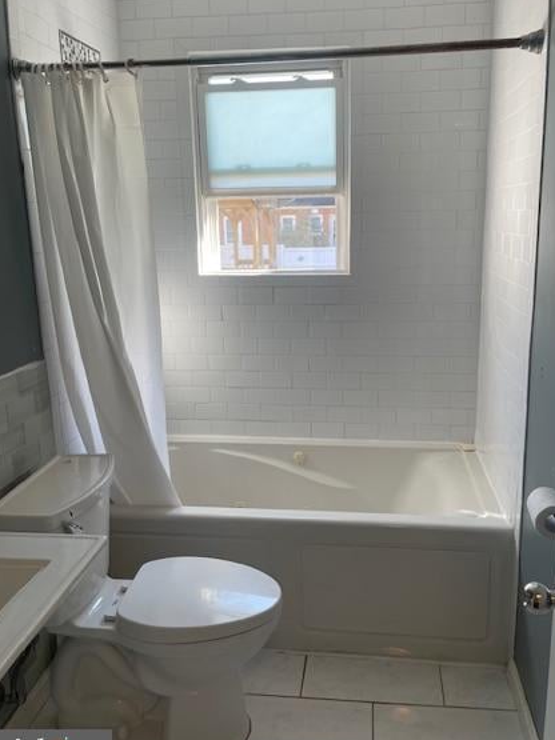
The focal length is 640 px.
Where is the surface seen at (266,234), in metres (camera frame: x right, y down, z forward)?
(-0.06, -0.68, 3.16)

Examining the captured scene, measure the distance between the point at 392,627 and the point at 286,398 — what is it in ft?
4.23

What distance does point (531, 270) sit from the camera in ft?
6.40

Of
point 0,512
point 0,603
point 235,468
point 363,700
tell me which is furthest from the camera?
point 235,468

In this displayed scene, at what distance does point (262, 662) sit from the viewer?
7.71ft

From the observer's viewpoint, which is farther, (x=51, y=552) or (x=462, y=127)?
(x=462, y=127)

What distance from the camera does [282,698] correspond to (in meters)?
2.17

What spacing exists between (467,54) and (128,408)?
7.02 feet

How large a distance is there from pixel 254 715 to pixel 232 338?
1719mm

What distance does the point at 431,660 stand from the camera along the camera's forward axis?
232 cm

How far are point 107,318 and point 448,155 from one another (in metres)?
1.75

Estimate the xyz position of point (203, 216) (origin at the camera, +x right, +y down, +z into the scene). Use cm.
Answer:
(-37, -77, 317)

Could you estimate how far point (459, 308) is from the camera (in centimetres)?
303

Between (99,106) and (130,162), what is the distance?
201 mm

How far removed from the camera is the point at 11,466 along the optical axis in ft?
6.68

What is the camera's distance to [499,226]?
254cm

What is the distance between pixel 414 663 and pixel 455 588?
323 mm

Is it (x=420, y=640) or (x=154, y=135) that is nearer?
(x=420, y=640)

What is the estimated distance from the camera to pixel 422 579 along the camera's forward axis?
7.41ft

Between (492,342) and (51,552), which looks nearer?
(51,552)

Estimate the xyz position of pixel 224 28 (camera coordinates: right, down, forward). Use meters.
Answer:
(-0.25, -1.59, 2.92)

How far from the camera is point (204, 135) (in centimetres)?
308

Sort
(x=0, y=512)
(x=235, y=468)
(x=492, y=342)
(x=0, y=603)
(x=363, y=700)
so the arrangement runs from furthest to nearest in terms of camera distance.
(x=235, y=468)
(x=492, y=342)
(x=363, y=700)
(x=0, y=512)
(x=0, y=603)
